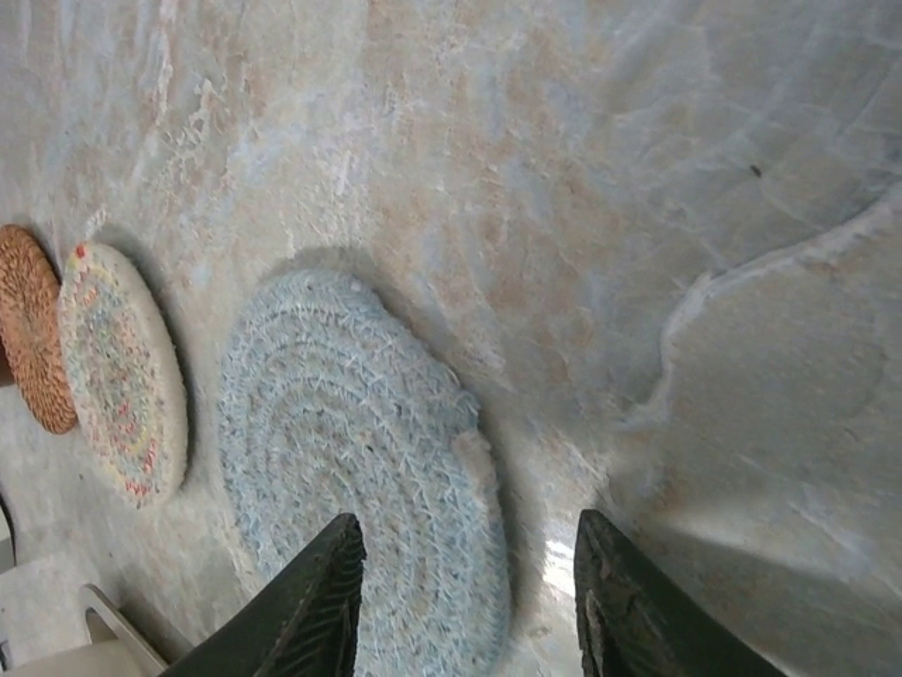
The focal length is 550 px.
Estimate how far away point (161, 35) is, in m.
0.15
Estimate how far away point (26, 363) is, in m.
0.29
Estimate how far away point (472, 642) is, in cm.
10.9
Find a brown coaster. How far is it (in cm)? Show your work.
Location: (30, 288)
Endpoints: (18, 225), (45, 428)
Span in pixels = sqrt((45 - 18)^2 + (428 - 225)^2) = 205 px
True span: about 10.6 cm
Depth = focal length * true span / span in pixels = 550 * 10.6 / 205 = 28.4 cm
